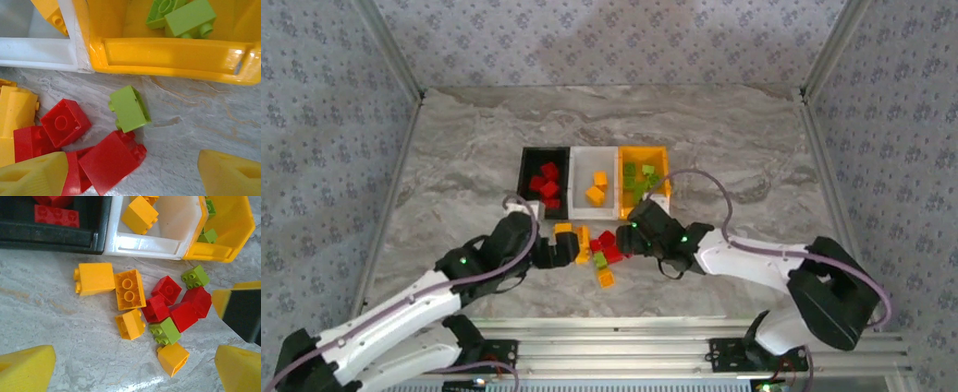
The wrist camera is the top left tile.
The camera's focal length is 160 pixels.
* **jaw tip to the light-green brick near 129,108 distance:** 3.7cm
